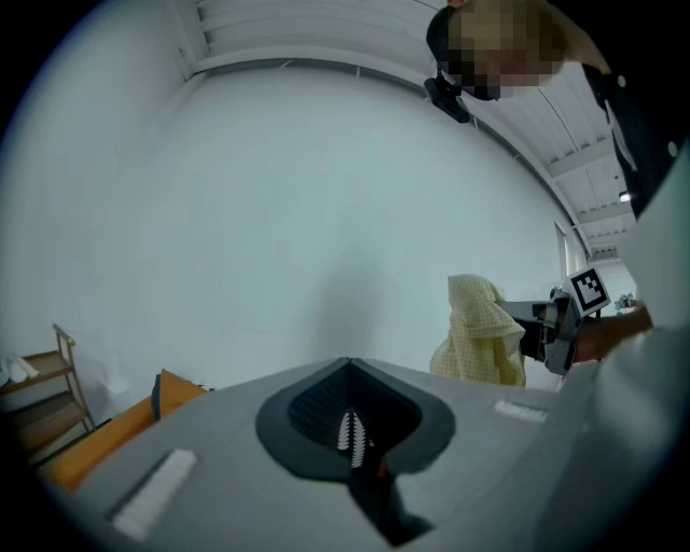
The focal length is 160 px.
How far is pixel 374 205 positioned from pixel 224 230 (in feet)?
2.031

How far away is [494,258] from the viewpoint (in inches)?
30.74

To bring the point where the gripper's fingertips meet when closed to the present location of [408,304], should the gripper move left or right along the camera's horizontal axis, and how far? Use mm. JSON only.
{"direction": "right", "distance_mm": 247}

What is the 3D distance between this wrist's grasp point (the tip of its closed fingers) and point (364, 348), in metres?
0.551

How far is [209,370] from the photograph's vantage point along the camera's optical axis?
48.3 centimetres

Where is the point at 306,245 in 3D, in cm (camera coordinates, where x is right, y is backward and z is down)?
(-15.1, -59.3, -12.4)

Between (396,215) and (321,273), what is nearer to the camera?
(321,273)

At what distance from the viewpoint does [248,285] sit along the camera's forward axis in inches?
21.36

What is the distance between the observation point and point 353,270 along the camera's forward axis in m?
0.621

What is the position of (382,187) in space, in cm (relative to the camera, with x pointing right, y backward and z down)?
(15.9, -67.2, -41.5)

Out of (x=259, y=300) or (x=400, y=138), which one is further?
(x=400, y=138)

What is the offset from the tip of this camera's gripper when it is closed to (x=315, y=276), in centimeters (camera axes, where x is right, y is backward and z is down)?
(-12.5, -48.1, -6.0)

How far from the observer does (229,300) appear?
20.59 inches

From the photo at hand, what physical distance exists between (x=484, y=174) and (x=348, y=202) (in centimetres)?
109.3

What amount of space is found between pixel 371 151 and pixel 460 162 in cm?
64.7

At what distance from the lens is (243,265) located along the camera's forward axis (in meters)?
0.542

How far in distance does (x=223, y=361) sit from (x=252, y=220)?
56.2cm

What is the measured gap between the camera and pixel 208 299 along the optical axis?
504mm

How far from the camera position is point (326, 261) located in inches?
23.73

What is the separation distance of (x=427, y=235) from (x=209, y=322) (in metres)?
0.986

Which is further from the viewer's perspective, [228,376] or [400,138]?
[400,138]

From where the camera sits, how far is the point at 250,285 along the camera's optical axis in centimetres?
54.4

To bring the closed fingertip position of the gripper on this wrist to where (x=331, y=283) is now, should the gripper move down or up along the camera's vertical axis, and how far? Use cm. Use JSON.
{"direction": "up", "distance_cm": 3.6}

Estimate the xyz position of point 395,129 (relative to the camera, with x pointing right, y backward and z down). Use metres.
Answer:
(0.276, -0.723, -0.856)

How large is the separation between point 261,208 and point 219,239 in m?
0.205
